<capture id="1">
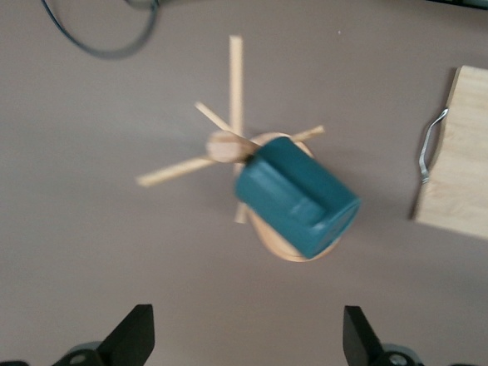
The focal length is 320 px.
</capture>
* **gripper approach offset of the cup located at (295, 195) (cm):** 9.9
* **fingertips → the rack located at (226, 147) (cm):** 13.2
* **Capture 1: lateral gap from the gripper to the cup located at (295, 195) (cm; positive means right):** +3.2
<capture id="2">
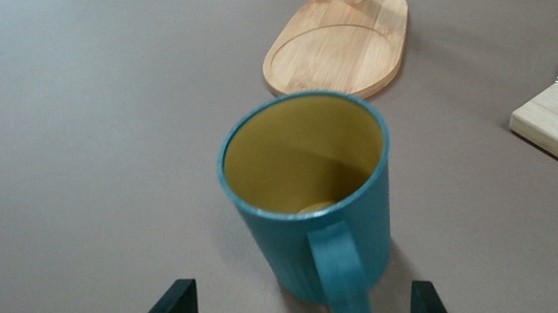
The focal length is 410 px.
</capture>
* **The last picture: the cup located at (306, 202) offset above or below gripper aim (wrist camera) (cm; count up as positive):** +2.0
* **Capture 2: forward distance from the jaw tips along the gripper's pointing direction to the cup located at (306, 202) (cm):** 11.4
